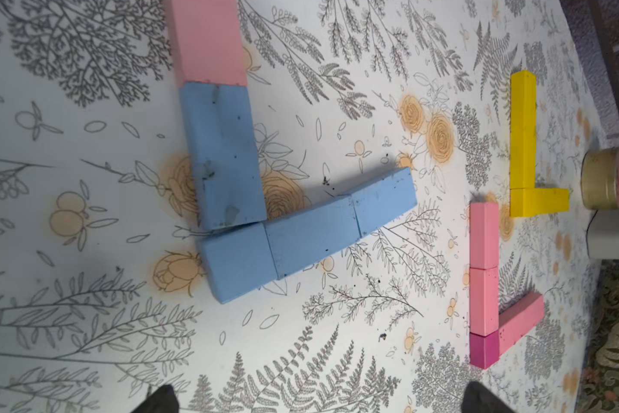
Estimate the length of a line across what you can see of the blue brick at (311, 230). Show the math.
Physical size ≈ 2.8 cm
Edges: (304, 210), (321, 259)
Apparent size = √((321 − 304)² + (259 − 210)²) = 52 px
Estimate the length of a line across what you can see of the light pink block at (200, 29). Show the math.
Physical size ≈ 3.0 cm
Edges: (170, 34), (238, 25)
Apparent size = √((238 − 170)² + (34 − 25)²) = 69 px
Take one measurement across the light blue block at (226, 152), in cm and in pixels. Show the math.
Physical size ≈ 3.0 cm
Edges: (191, 158), (256, 147)
Apparent size = √((256 − 191)² + (158 − 147)²) = 66 px
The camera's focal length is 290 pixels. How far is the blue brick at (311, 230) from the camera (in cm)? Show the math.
Depth = focal length × physical size / apparent size = 290 × 2.8 / 52 = 15.6 cm
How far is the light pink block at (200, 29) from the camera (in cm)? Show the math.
Depth = focal length × physical size / apparent size = 290 × 3.0 / 69 = 12.6 cm
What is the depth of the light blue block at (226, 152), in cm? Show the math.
Depth = focal length × physical size / apparent size = 290 × 3.0 / 66 = 13.2 cm
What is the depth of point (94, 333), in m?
0.119
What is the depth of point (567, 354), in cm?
46.4
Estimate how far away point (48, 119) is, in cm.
10.9
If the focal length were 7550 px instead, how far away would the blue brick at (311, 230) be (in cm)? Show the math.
Depth = focal length × physical size / apparent size = 7550 × 2.8 / 52 = 406.5 cm
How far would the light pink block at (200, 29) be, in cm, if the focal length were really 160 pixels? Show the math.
Depth = focal length × physical size / apparent size = 160 × 3.0 / 69 = 7.0 cm
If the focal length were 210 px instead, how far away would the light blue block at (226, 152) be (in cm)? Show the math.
Depth = focal length × physical size / apparent size = 210 × 3.0 / 66 = 9.5 cm
